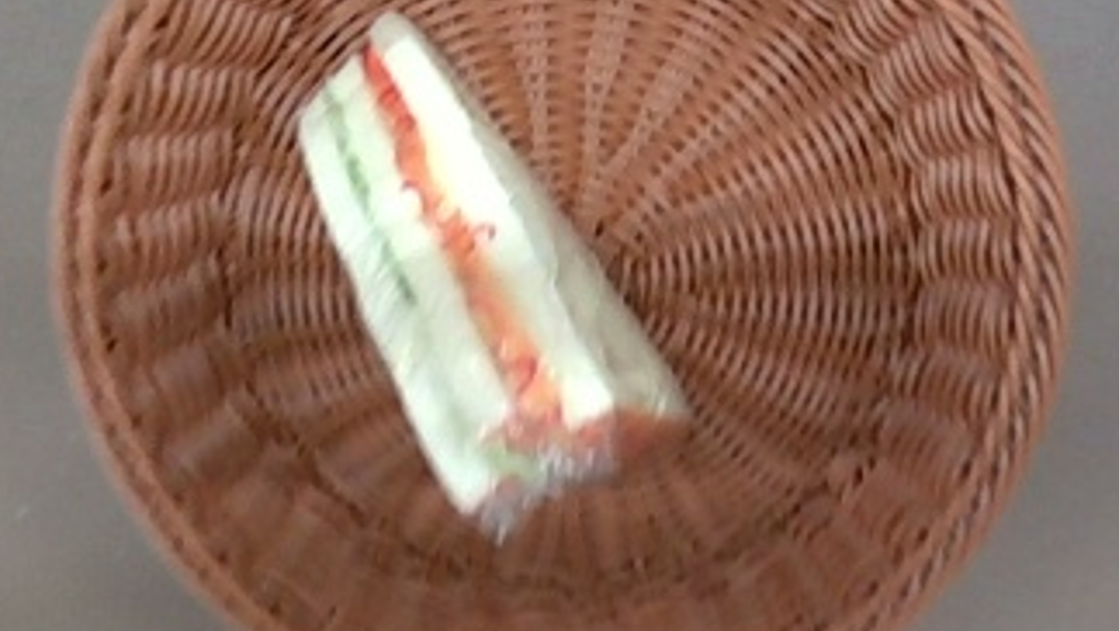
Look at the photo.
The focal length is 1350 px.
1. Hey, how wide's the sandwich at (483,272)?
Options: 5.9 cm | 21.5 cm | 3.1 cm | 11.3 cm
5.9 cm
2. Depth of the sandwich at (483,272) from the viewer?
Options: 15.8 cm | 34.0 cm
34.0 cm
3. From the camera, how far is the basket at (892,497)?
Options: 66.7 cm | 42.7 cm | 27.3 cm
42.7 cm
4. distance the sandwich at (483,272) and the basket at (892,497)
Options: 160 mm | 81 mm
160 mm
